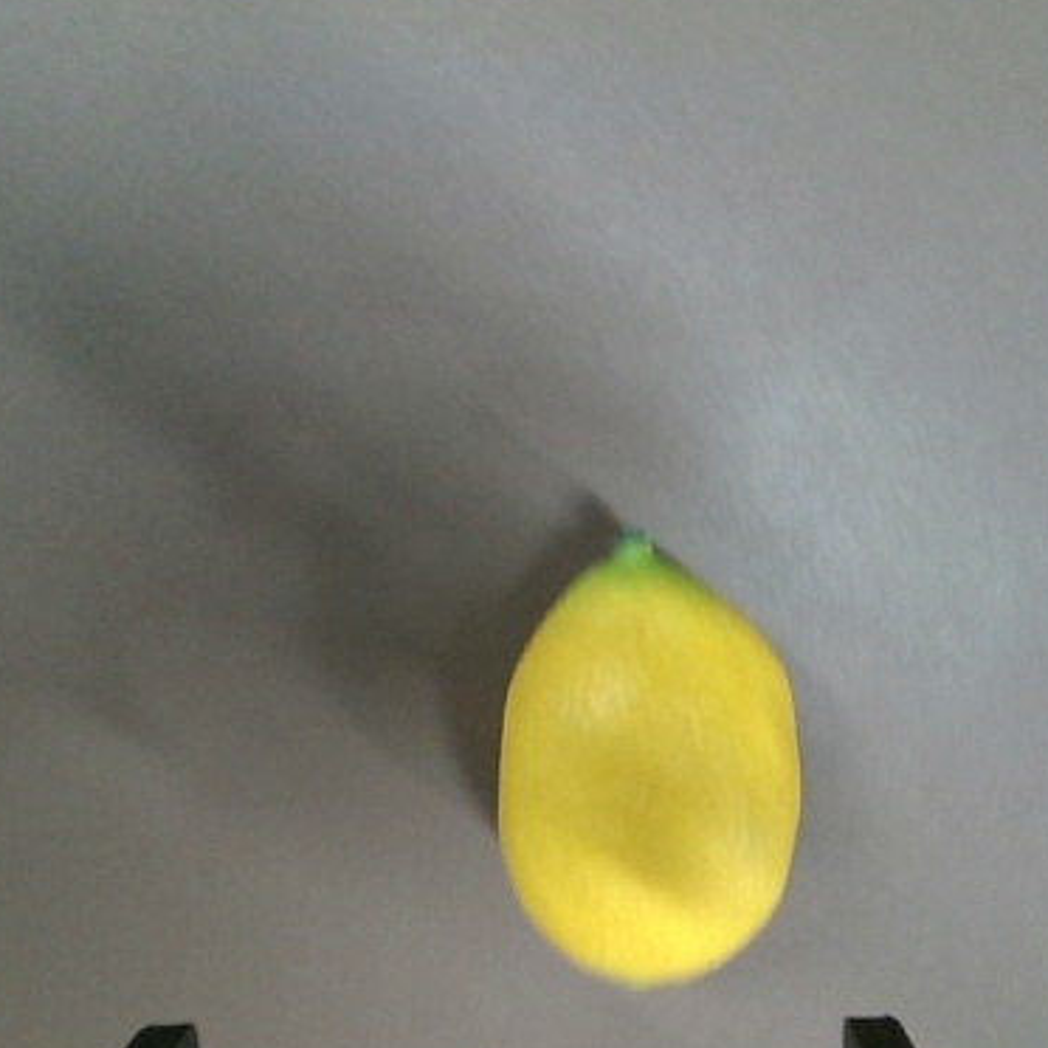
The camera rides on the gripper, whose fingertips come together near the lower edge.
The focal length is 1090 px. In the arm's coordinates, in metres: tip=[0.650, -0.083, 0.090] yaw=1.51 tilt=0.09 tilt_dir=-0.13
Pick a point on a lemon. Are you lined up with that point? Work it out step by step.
Lemon: at (652, 793)
Where the gripper would land: (540, 906)
Offset right in the picture ≈ 0.021 m
Offset up in the picture ≈ 0.024 m
Picture right, in the arm's axes = (cos(yaw), sin(yaw)) = (cos(1.51), sin(1.51)) = (0.061, 0.998)
Picture up, in the arm's axes = (-sin(yaw), cos(yaw)) = (-0.998, 0.061)
Move = offset right × picture right + offset up × picture up = 0.021 × (0.061, 0.998) + 0.024 × (-0.998, 0.061) = (-0.023, 0.022) m
Target = tip + move = (0.650, -0.083) + (-0.023, 0.022) = (0.627, -0.061) m
Length of the move = √((-0.023)² + 0.022²) = 0.032 m
Lined up (within 0.02 m)? 0.032 ≥ 0.02, so no
